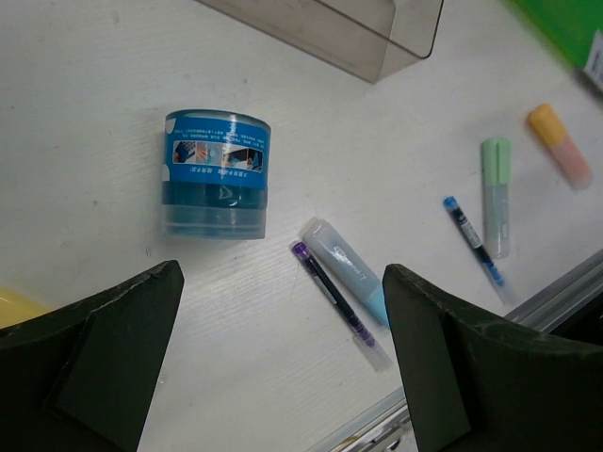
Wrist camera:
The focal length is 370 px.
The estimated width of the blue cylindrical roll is 0.061 metres.
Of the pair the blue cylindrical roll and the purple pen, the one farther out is the purple pen.
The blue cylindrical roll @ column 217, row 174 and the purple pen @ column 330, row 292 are 0.142 metres apart.
